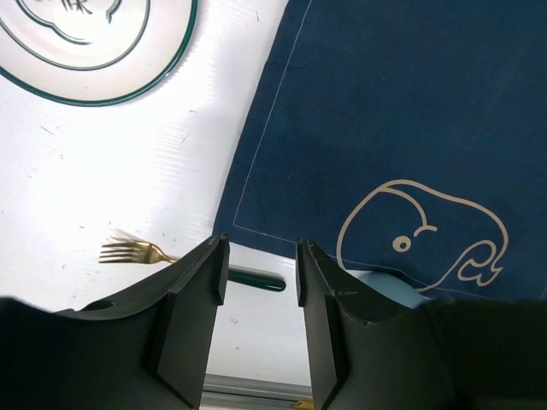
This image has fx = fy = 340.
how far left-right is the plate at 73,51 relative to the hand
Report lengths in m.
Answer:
left 0.157 m
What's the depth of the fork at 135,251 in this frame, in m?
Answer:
about 0.338 m
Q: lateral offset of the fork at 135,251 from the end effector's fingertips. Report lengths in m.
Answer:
left 0.134 m
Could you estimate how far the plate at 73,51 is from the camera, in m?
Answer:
about 0.268 m
